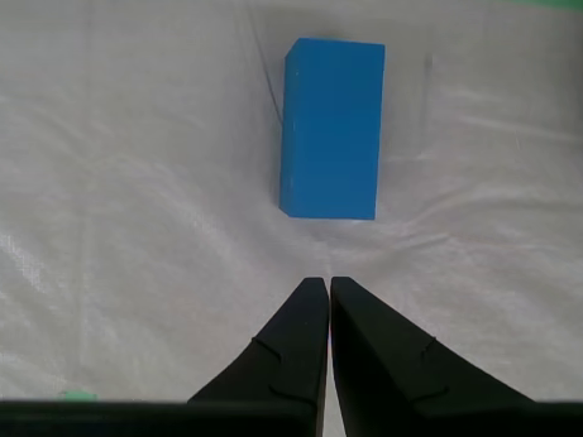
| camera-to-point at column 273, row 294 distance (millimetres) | 265 |
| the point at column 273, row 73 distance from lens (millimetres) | 251 |
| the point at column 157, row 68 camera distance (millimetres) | 242 |
